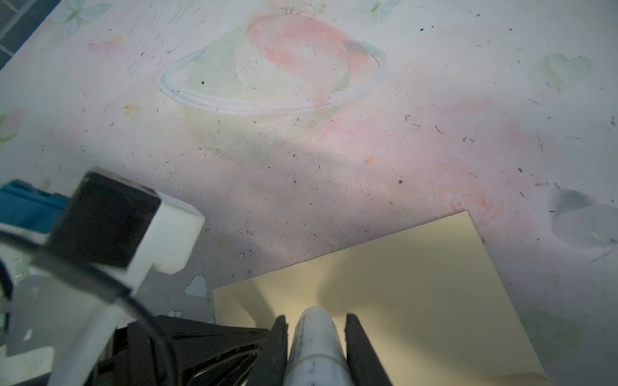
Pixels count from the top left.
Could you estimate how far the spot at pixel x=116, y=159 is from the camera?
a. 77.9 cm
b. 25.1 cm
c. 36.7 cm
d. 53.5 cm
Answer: b
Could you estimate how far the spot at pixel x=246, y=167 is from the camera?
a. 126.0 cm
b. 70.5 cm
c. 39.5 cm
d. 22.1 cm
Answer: d
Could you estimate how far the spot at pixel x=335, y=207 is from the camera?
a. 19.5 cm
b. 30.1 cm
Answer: a
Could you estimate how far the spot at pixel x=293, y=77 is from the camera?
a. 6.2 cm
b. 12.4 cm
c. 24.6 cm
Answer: c
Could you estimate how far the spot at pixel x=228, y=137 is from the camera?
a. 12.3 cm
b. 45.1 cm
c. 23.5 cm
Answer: c
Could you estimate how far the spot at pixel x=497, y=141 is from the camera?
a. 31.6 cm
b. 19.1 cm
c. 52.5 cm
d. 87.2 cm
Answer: b
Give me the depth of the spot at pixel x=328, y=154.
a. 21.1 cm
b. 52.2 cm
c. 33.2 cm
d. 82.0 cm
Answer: a
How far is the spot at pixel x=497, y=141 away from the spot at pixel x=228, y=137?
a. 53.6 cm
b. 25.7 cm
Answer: b
